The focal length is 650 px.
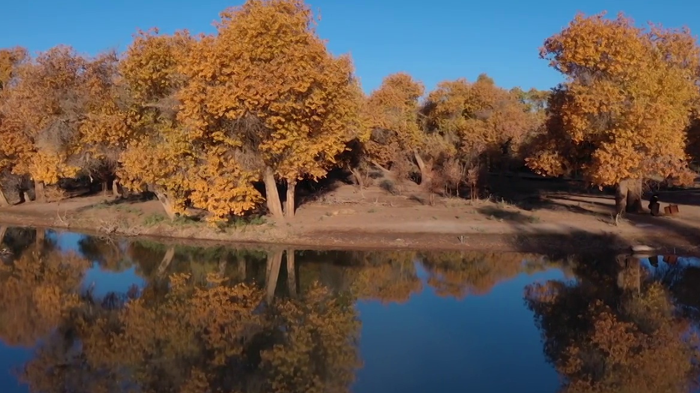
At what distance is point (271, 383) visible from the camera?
10922mm

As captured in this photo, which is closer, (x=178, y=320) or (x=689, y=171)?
(x=178, y=320)

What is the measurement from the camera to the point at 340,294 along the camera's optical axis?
58.0 ft

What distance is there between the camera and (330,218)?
28.6 metres

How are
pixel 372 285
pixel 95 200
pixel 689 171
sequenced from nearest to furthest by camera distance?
pixel 372 285, pixel 689 171, pixel 95 200

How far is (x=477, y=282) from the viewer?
19.5 meters

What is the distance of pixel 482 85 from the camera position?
160 ft

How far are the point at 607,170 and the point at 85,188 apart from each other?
112 feet

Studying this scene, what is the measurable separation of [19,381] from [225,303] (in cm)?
603

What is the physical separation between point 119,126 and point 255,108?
654cm

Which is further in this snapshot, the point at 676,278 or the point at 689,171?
the point at 689,171

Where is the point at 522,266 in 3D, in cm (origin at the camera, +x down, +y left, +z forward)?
(232, -574, 2162)

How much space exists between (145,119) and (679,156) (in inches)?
865

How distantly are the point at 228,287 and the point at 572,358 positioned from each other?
966cm

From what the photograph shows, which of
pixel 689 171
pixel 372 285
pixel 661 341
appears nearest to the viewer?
pixel 661 341

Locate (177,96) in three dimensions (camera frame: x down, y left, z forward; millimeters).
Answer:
(-3787, 6550, 24562)

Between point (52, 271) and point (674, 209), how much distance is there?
24935mm

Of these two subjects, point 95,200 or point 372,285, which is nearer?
point 372,285

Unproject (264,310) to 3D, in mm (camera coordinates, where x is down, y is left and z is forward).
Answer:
(2763, 2067, 15675)

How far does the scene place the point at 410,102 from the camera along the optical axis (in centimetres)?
4787

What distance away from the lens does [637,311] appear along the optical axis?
51.8ft

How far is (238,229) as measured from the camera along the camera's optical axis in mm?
27125

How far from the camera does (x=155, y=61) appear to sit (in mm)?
26286
